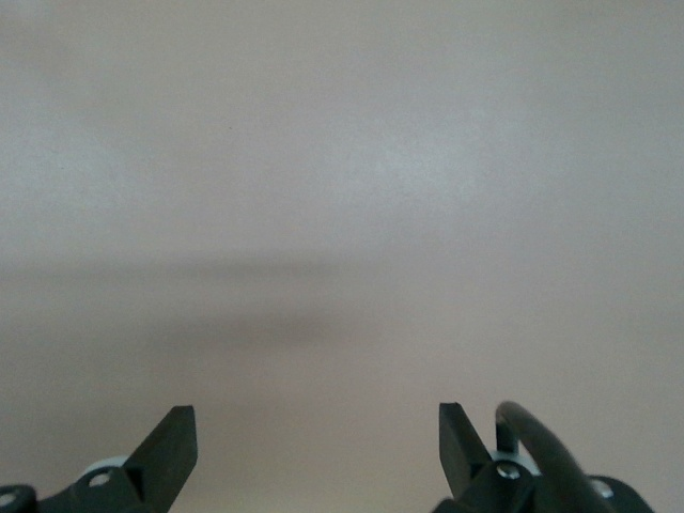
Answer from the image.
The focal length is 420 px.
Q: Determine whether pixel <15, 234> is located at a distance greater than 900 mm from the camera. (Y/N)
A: N
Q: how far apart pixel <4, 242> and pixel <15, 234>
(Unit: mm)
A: 20
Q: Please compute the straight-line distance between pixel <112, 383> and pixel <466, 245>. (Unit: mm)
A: 567
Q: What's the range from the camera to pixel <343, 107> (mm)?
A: 567
